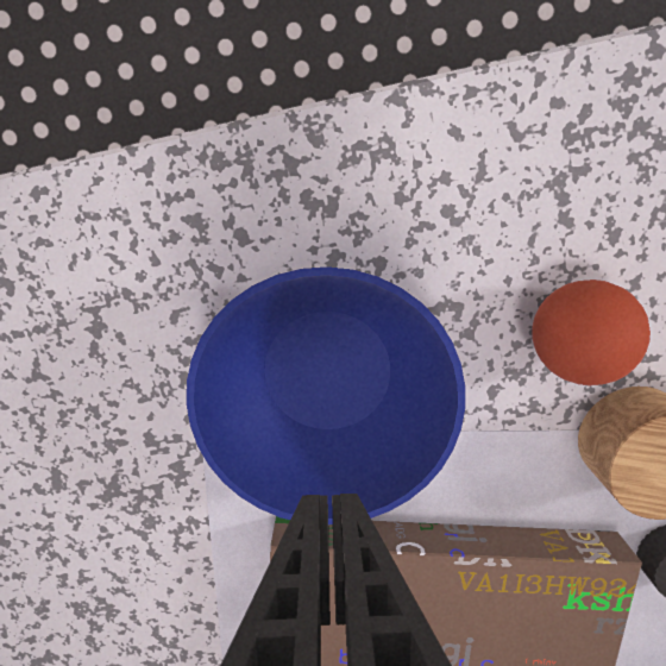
<question>0.5 metres: is pixel (325, 425) farther than that from the camera?</question>
<answer>No</answer>
<question>Compare the depth of the ball near (591, 332) and the box near (507, 591). Which is farther? Tell me briefly.</question>
<answer>Farther: the box</answer>
<question>For this image, determine the depth of pixel (608, 410). (in metres) Tell me briefly.</question>
<answer>I'd estimate 0.23 metres.</answer>
